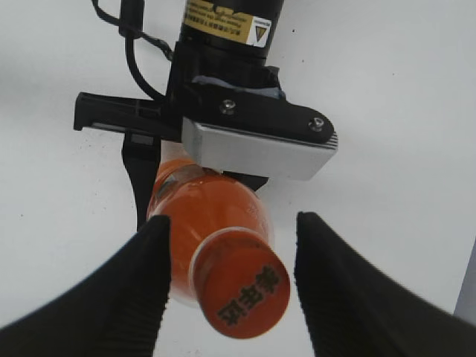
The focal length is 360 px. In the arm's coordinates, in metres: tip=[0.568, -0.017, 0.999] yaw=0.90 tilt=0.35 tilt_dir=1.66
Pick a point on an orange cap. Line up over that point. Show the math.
Orange cap: pixel (242, 291)
Spot straight below the gripper: (236, 242)
Gap right in the image ~ -0.001 m
Gap up in the image ~ -0.011 m
Image right, in the arm's axes = (cos(yaw), sin(yaw)) = (cos(0.90), sin(0.90)) = (0.622, 0.783)
Image up, in the arm's axes = (-sin(yaw), cos(yaw)) = (-0.783, 0.622)
Move = gap right * image right + gap up * image up = -0.001 * (0.622, 0.783) + (-0.011) * (-0.783, 0.622) = (0.008, -0.008) m
New position = tip + move = (0.568, -0.017) + (0.008, -0.008) = (0.576, -0.025) m
Length of the move = sqrt(0.008**2 + (-0.008)**2) = 0.011 m
Lined up before the move (within 0.02 m)? 0.011 < 0.02, so yes
